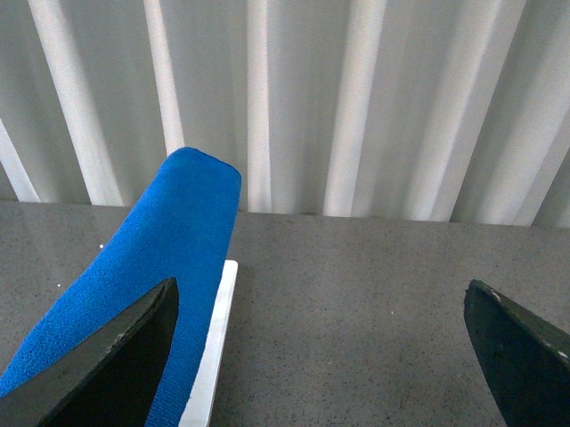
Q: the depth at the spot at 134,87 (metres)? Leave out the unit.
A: 0.59
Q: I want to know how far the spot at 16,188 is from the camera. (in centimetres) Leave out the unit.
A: 67
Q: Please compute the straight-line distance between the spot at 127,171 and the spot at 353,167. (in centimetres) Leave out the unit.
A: 41
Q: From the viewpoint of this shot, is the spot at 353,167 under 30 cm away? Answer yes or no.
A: No.
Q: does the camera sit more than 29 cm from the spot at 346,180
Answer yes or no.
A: Yes.
